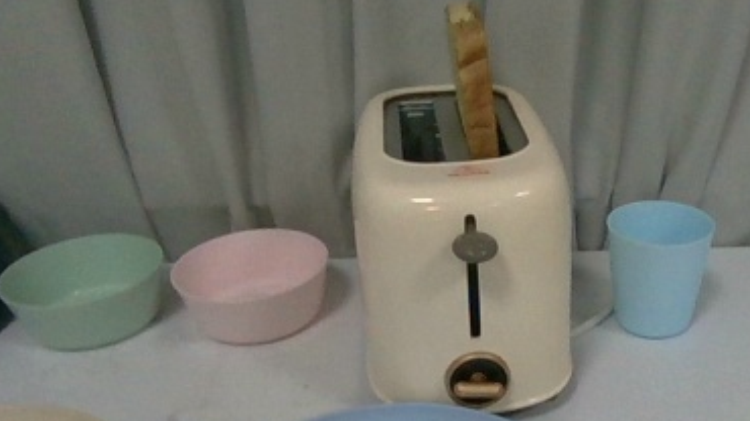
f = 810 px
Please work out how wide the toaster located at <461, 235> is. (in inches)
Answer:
Approximately 4.9 inches
